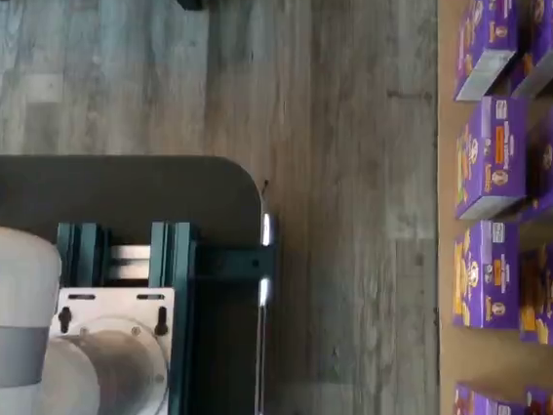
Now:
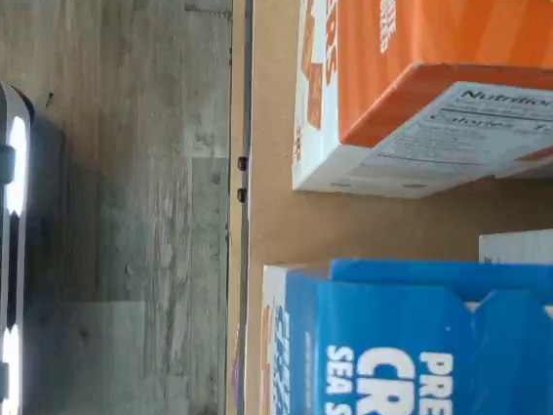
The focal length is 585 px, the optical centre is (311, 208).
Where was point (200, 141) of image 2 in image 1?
[402, 222]
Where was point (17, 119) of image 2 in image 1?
[265, 218]
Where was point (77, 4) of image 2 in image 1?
[289, 99]
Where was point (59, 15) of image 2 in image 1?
[274, 110]
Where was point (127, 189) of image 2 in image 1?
[334, 272]
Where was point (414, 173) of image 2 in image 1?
out of view
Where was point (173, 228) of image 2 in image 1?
[377, 311]
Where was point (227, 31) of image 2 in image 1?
[428, 115]
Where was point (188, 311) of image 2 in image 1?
[395, 397]
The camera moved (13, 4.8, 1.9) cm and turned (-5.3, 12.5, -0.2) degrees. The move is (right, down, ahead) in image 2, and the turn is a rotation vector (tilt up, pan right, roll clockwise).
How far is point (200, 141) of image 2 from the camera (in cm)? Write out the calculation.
In image 1: (402, 222)
Lens distortion: small
Without the rotation = (402, 222) rotated by (5.3, -12.5, 0.2) degrees = (274, 168)
Shift in x = 274 - 200 = 74 px
Pixels from centre = 274 - 311 = -37 px
Depth = (focal length × move right - pixels from centre × move ahead) / shift = (585 × 13 - (-37) × 1.9) / 74 = (7605 - (-70.3)) / 74 = 7675.3 / 74 = 103.7 cm
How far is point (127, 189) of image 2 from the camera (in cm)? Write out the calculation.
In image 1: (334, 272)
Lens distortion: small
Without the rotation = (334, 272) rotated by (5.3, -12.5, 0.2) degrees = (205, 218)
Shift in x = 205 - 127 = 78 px
Pixels from centre = 205 - 311 = -106 px
Depth = (focal length × move right - pixels from centre × move ahead) / shift = (585 × 13 - (-106) × 1.9) / 78 = (7605 - (-201.4)) / 78 = 7806.4 / 78 = 100.1 cm
